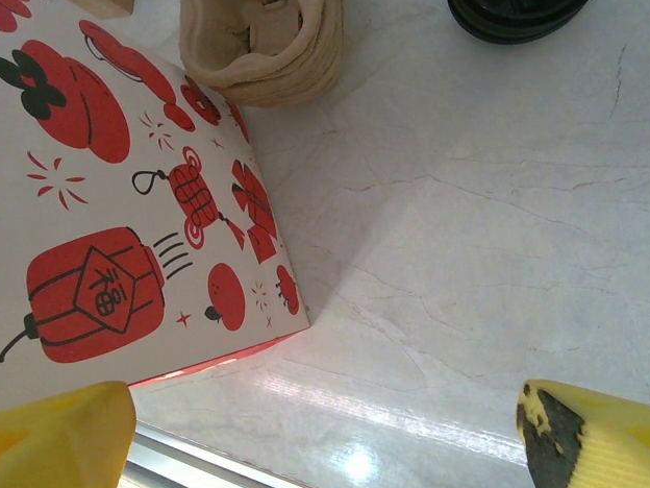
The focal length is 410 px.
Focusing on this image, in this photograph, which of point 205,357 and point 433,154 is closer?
point 205,357

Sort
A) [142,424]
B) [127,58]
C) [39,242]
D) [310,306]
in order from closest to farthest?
[39,242], [127,58], [310,306], [142,424]

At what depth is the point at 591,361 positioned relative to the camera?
249 millimetres

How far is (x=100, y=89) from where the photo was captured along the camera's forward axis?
18.9cm

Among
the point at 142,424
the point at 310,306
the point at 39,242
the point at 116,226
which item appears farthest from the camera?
the point at 142,424

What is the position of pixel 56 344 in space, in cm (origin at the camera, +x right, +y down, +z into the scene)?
(-8.6, 3.2, 12.8)

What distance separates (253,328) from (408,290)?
115mm

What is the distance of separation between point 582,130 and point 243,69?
0.22 meters

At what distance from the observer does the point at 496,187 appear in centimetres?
27.6

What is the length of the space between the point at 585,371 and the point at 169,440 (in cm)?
34.5

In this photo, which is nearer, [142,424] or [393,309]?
[393,309]

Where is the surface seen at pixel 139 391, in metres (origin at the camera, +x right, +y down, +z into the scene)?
(-0.181, 0.144, 0.392)

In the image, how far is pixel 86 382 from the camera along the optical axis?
137 millimetres

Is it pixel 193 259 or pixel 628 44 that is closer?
pixel 193 259

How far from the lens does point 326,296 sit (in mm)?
320

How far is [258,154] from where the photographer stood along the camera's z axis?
352 mm

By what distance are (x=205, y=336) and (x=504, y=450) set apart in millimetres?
207

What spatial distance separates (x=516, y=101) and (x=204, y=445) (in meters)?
0.37

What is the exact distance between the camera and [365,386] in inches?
11.97

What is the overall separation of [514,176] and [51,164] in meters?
0.26

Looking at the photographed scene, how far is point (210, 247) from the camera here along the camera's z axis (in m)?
0.22

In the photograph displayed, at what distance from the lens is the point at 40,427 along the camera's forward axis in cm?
6.9

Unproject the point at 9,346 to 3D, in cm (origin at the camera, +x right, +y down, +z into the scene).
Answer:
(-9.1, 3.0, 11.6)
